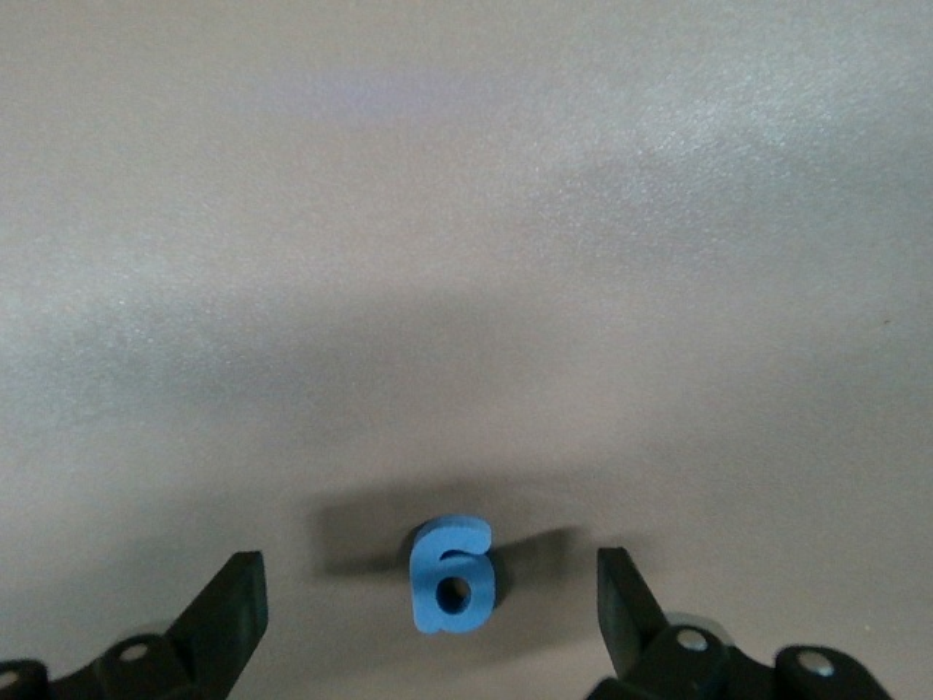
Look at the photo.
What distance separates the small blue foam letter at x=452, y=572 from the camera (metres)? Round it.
0.16 metres.
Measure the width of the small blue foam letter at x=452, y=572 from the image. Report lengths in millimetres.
24 millimetres.
